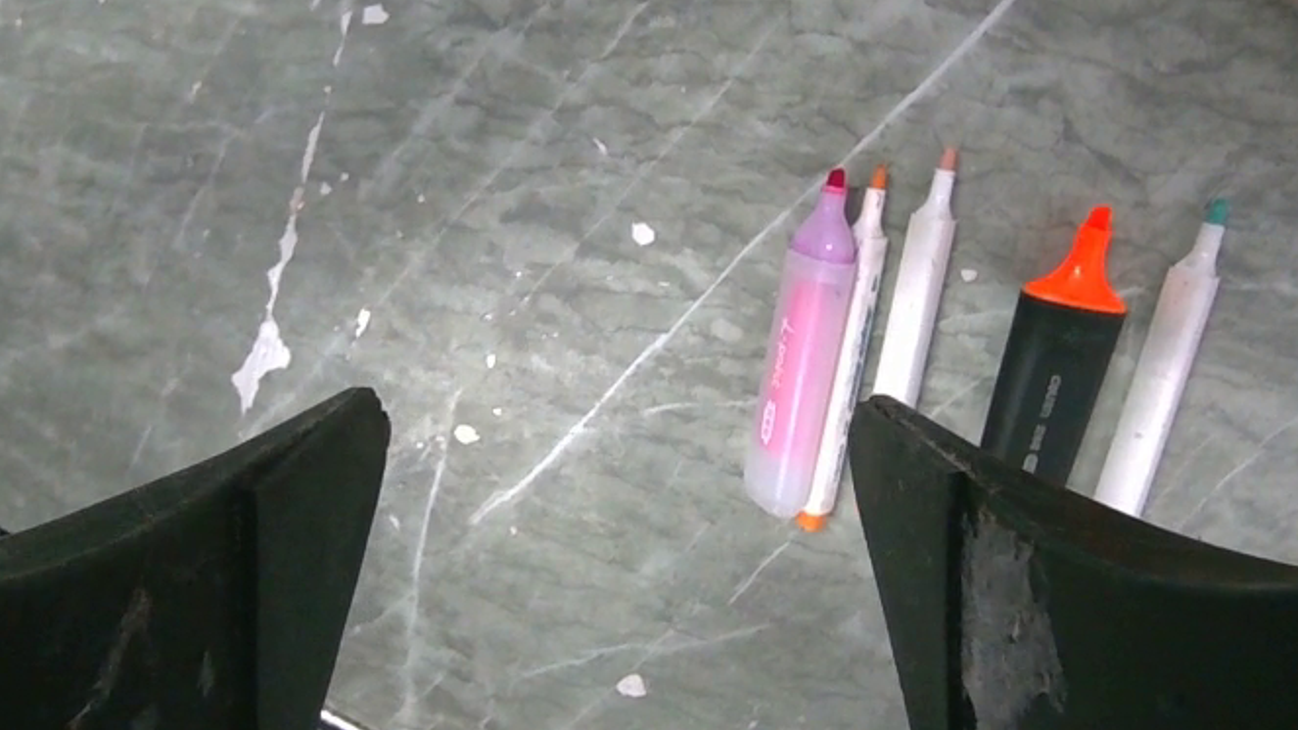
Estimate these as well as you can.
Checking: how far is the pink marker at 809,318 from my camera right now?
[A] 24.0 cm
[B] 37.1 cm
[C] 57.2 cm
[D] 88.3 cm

[A]

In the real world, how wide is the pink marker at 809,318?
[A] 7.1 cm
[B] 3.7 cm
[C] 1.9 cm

[C]

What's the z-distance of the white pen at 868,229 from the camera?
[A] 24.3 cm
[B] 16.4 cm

[A]

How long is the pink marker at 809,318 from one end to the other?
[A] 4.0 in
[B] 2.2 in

[A]

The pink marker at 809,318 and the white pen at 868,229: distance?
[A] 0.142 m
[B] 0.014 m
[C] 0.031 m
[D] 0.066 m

[C]

